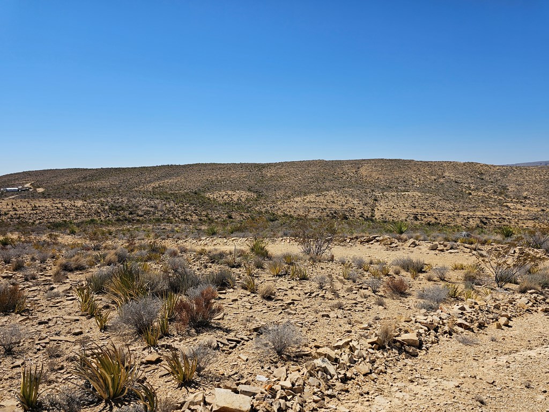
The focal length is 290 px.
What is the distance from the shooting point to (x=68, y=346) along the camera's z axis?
4.84m

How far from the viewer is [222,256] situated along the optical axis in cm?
1186

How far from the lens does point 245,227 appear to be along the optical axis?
2386cm

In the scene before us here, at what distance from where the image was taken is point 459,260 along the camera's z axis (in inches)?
470

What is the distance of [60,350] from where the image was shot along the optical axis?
4.71m

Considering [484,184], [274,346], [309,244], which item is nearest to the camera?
[274,346]

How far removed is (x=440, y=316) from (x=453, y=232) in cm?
1984

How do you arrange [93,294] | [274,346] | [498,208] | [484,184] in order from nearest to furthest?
[274,346] < [93,294] < [498,208] < [484,184]

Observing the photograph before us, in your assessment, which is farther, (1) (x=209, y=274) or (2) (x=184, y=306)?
(1) (x=209, y=274)

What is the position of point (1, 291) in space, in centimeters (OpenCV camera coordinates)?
(-601, 187, 647)

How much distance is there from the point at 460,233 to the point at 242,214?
2505 cm

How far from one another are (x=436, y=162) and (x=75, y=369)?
80.3 metres

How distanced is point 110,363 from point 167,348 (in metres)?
1.10

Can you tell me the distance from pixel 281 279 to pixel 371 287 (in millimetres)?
2703

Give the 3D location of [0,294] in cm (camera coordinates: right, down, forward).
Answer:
(-579, 188, 623)

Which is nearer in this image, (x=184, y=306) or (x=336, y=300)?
(x=184, y=306)

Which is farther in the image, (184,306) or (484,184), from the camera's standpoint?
(484,184)

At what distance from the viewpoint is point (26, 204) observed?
3778cm

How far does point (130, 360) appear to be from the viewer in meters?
3.93

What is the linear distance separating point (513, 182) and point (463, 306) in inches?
2373

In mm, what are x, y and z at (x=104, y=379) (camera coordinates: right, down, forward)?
(-2137, 2178, 3693)

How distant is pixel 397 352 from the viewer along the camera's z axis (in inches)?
193

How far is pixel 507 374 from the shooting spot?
4246mm
